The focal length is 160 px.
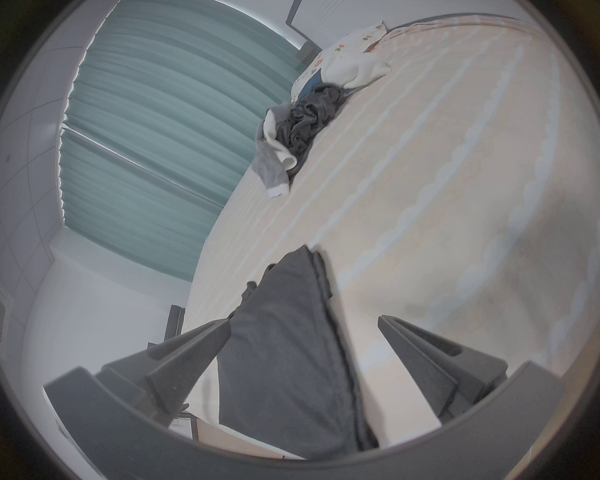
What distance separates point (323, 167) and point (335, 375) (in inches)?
11.90

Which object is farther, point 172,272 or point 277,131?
point 172,272

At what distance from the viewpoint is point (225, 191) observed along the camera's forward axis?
1.623 metres

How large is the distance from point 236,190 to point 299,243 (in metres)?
1.104

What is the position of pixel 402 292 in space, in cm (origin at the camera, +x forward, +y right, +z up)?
(11.2, 8.1, -4.1)

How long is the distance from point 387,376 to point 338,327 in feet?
0.203

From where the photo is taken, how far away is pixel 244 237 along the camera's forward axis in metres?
0.479

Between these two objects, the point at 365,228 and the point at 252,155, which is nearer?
the point at 365,228

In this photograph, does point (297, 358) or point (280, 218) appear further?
point (280, 218)

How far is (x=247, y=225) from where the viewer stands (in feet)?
1.665

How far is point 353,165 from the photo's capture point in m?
0.219

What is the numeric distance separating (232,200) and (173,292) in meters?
2.122

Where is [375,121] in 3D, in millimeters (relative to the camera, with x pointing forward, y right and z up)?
(215, 124, 195)

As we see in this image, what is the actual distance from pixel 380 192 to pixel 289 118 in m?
0.333

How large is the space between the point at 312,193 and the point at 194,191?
69.25 inches

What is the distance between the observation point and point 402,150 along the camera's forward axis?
15.8cm

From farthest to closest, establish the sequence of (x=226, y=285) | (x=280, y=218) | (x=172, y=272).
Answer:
(x=172, y=272), (x=226, y=285), (x=280, y=218)

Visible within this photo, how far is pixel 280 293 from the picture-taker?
20.9 centimetres

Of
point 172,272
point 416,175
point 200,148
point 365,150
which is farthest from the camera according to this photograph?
point 172,272

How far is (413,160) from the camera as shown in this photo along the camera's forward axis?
0.143 m

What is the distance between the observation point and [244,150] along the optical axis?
1.393 m

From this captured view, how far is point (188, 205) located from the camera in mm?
1604

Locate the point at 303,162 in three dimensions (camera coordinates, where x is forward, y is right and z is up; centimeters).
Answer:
(36.1, 0.9, 18.5)
